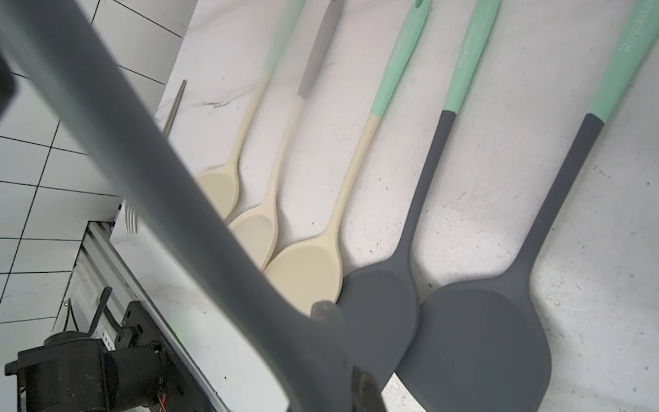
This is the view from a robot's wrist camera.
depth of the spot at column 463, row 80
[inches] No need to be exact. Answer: 12 inches.
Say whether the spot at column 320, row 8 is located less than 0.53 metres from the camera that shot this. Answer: Yes.
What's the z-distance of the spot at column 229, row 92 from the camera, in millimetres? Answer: 479 millimetres.
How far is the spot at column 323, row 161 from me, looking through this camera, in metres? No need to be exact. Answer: 0.38 metres.
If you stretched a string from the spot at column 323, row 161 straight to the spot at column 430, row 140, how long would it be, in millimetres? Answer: 112 millimetres.
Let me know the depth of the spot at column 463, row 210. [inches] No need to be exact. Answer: 11 inches.
